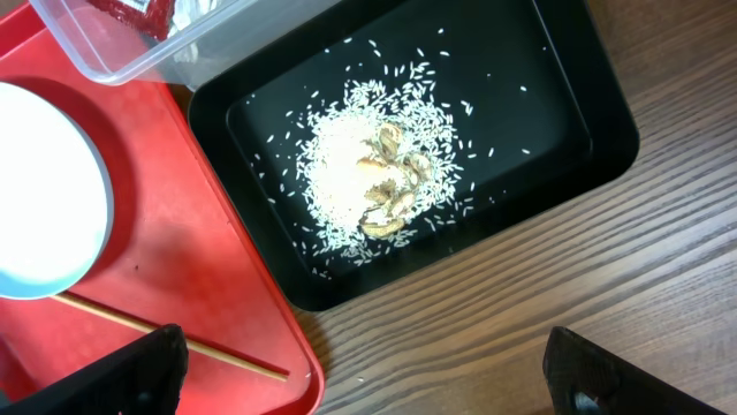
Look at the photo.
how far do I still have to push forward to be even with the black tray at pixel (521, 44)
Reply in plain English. It's 22 cm.
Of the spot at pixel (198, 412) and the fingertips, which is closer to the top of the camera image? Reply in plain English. The fingertips are nearer the top of the camera image than the spot at pixel (198, 412).
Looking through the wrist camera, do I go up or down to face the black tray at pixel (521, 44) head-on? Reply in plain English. Camera frame says up.
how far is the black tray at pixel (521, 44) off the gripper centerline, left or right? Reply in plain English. My estimate is 11 cm right.
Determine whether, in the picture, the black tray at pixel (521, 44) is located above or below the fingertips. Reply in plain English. The black tray at pixel (521, 44) appears above the fingertips in the picture.
